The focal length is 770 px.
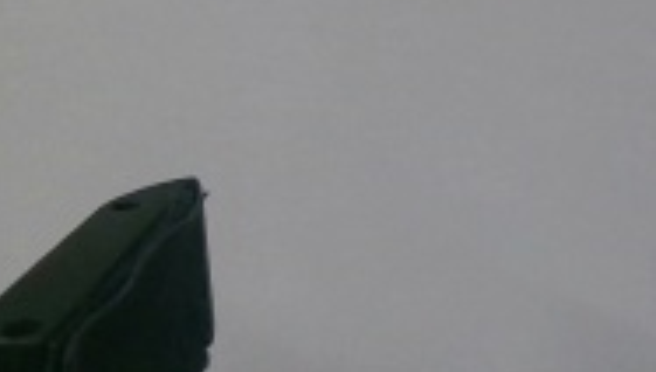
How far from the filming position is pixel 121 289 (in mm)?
76

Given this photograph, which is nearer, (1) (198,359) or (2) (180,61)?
(1) (198,359)

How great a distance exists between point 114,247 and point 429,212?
12.0 centimetres

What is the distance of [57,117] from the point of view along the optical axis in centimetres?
22.9

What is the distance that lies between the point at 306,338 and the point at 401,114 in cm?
8.2

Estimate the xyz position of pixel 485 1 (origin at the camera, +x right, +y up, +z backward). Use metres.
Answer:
(0.057, 0.066, -0.269)

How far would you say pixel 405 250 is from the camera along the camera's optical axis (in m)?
0.18

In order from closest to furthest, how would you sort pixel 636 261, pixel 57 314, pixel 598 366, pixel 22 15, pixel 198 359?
pixel 57 314 → pixel 198 359 → pixel 598 366 → pixel 636 261 → pixel 22 15

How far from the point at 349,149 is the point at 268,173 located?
0.92 inches

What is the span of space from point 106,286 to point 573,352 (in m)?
0.11

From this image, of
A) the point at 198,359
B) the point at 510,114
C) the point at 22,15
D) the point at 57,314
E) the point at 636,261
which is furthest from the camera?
the point at 22,15

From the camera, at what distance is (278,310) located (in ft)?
0.56

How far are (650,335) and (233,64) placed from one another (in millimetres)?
149

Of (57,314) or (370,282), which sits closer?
(57,314)

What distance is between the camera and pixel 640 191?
0.19 meters

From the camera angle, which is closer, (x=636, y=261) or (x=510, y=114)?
(x=636, y=261)

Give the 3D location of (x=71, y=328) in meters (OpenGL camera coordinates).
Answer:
(-0.021, -0.012, -0.068)

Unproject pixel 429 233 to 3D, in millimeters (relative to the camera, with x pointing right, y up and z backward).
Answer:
(25, -12, -186)

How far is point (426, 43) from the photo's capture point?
0.25 metres

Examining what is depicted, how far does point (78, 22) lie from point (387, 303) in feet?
0.53

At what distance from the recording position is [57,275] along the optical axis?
76 mm

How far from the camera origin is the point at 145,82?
24.1cm

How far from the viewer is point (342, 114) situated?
8.80 inches
